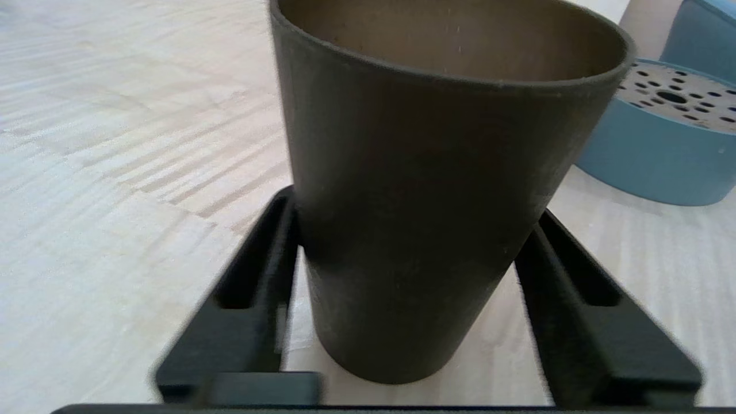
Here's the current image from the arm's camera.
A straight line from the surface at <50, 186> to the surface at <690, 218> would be 41.1 cm long.
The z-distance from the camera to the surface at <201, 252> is 19.3 cm.
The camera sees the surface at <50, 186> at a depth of 22.2 cm.
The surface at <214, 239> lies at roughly 20.0 cm from the camera.
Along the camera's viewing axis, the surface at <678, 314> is 18.6 cm out.
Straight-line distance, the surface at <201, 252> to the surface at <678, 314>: 24.6 cm.
